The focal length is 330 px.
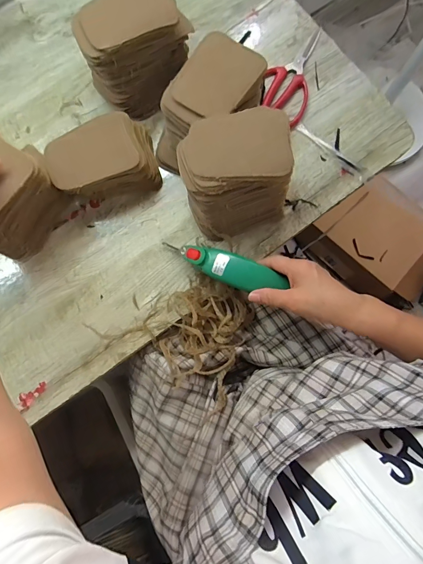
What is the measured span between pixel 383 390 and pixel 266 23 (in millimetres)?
597

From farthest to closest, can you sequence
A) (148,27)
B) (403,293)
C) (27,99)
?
(403,293), (27,99), (148,27)

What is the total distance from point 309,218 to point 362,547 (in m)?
0.399

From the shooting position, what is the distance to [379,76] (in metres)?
1.102

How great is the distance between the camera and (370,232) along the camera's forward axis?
0.926 m

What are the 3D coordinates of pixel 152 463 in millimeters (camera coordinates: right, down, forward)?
(-85, 259, 478)

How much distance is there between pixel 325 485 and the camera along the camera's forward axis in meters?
0.219

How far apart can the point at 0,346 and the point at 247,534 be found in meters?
0.404

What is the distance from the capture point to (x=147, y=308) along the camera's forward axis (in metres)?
0.470

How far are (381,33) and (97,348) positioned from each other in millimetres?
1473

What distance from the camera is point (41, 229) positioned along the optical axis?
1.551 feet

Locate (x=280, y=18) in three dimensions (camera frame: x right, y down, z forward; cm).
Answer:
(11.6, -44.2, 56.1)

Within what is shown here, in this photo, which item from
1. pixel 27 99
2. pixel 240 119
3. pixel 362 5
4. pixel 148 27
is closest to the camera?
pixel 240 119

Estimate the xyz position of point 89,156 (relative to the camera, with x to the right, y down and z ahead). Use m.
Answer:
(-0.164, -0.169, 0.451)

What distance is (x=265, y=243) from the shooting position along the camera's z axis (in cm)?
48.8

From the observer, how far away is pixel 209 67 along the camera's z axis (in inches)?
16.93

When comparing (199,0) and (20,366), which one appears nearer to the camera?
(20,366)

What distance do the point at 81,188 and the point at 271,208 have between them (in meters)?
0.262

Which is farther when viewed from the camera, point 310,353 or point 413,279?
point 413,279

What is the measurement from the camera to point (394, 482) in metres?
0.206

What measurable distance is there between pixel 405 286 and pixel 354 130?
1.965ft

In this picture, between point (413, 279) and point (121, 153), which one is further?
point (413, 279)

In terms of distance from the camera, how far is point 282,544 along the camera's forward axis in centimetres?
20.9
